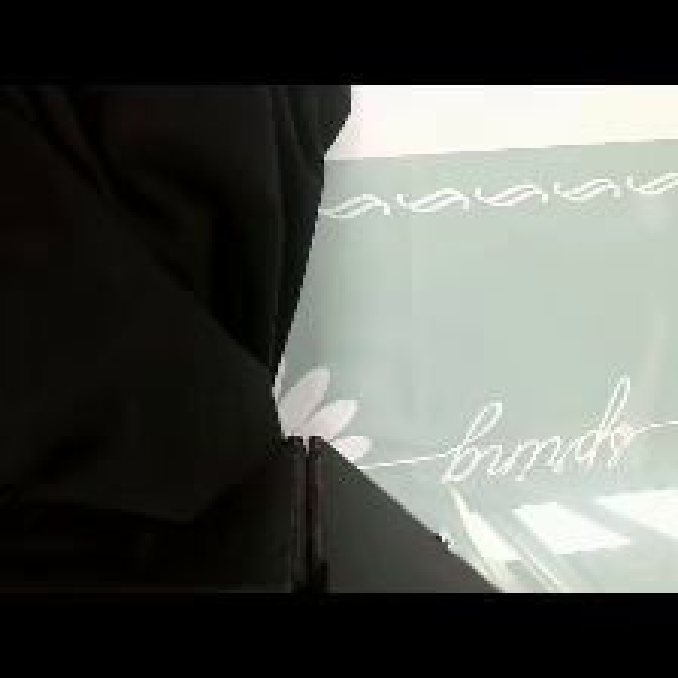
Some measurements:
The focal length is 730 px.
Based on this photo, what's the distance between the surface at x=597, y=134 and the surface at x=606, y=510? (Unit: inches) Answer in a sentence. Between the surface at x=597, y=134 and the surface at x=606, y=510, the distance is 7.0 inches.
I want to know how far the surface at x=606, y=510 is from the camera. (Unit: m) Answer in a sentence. From where the picture was taken, the surface at x=606, y=510 is about 0.357 meters away.
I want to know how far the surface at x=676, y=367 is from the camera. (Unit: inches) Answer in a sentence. The depth of the surface at x=676, y=367 is 13.7 inches.
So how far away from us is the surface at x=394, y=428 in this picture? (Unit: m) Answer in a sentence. Looking through the camera, the surface at x=394, y=428 is about 0.323 meters away.
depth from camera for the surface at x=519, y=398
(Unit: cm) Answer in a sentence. The surface at x=519, y=398 is at a depth of 33.3 centimeters.
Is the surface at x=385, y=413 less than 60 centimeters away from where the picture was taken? Yes
